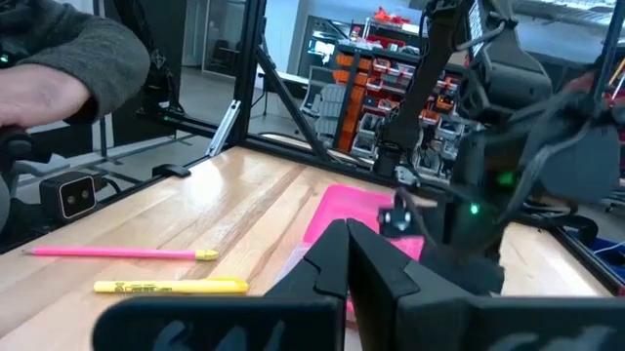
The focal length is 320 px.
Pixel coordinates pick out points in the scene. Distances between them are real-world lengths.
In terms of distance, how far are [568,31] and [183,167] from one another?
4.678 metres

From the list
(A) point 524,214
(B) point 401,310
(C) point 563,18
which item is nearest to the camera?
(B) point 401,310

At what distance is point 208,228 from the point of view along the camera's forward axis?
0.420 metres

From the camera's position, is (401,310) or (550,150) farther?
(550,150)

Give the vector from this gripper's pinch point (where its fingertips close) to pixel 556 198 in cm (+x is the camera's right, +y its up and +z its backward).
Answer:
(14.9, 0.4, -9.7)

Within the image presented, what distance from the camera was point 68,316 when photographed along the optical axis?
0.262 meters

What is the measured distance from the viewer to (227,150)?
72.7 cm

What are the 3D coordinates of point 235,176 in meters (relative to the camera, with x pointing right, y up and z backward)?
(-0.147, 0.000, -0.594)

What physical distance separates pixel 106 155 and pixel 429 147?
7.691ft

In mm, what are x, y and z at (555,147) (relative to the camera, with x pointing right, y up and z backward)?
(161, 19, -209)

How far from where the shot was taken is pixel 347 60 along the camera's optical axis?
2361mm

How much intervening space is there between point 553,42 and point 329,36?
2.641 metres

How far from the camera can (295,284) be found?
0.062 metres

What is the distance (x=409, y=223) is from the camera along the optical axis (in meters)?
0.294

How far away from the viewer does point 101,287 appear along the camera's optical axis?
0.294 metres

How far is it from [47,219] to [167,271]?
0.168 metres

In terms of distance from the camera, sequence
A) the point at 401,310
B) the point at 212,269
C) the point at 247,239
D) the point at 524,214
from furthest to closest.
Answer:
the point at 524,214
the point at 247,239
the point at 212,269
the point at 401,310

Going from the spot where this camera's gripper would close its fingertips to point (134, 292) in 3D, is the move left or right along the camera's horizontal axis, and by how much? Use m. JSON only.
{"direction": "left", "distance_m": 0.181}

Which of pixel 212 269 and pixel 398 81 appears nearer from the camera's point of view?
pixel 212 269

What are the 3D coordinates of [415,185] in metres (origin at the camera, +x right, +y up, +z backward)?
(0.228, -0.020, -0.710)

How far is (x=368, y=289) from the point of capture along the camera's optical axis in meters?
0.076

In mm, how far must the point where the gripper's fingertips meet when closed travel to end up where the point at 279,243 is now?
326

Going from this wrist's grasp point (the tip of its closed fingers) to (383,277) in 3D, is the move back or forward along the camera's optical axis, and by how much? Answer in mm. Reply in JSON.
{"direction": "back", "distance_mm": 43}

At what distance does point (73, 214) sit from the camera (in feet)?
1.215

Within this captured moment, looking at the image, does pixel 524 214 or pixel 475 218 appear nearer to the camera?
pixel 475 218

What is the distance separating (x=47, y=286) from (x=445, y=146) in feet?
6.883

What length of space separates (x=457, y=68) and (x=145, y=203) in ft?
6.434
